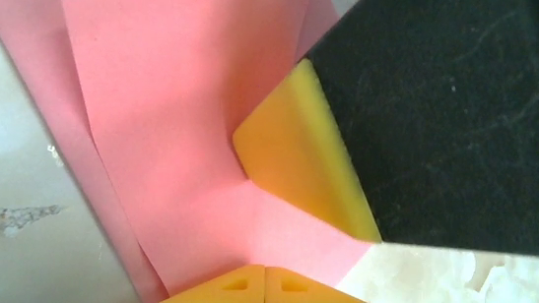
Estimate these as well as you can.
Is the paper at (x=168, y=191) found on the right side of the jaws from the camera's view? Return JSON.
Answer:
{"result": false}
